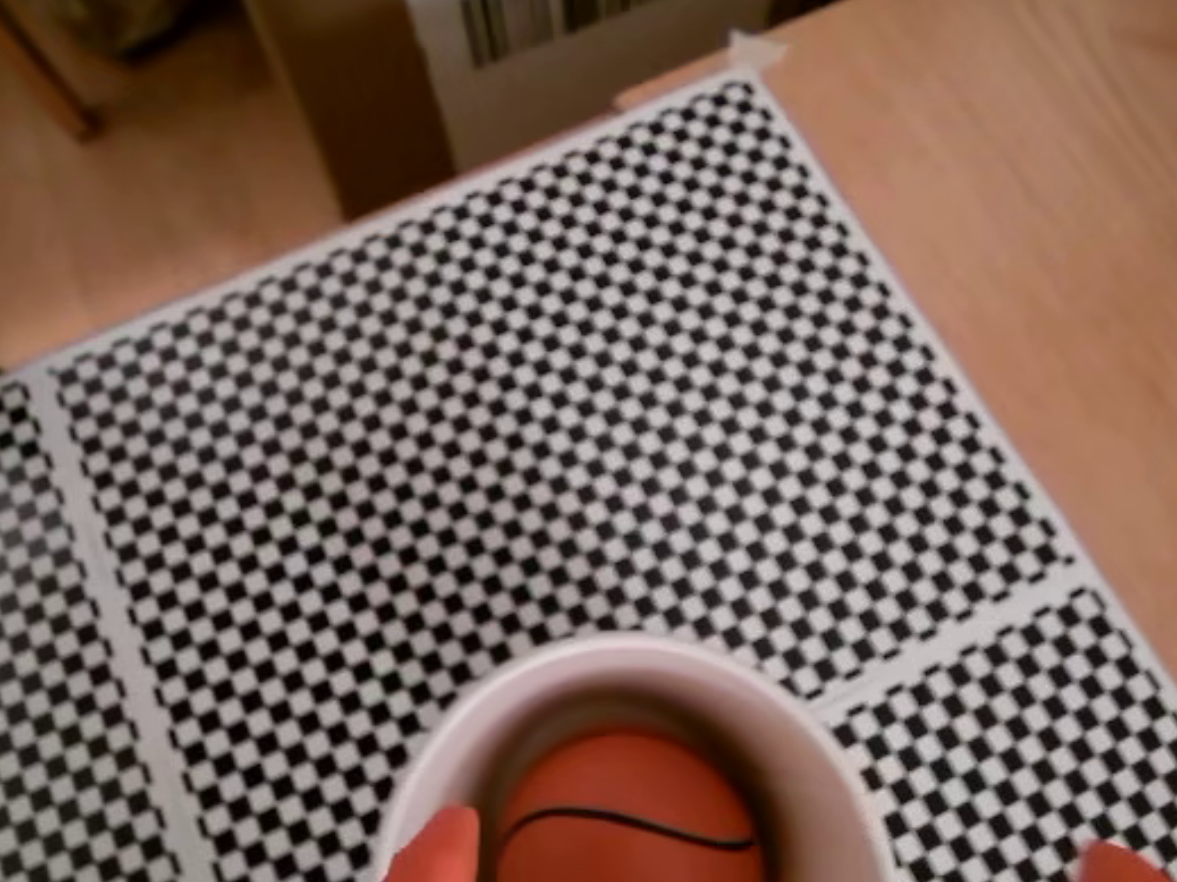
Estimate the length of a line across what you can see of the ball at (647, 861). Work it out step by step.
Actual size ≈ 5.6 cm
Edge pixels: (497, 861), (763, 861)
Apparent size = 763 − 497 = 266 px
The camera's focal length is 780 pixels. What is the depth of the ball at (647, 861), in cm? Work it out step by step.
Depth = focal length × actual size ÷ apparent size = 780 × 5.6 ÷ 266 = 16.4 cm
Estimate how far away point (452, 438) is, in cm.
25.8
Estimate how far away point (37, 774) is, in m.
0.231
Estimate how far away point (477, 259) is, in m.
0.275
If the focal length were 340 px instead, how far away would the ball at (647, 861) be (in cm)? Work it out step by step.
Depth = focal length × actual size ÷ apparent size = 340 × 5.6 ÷ 266 = 7.2 cm
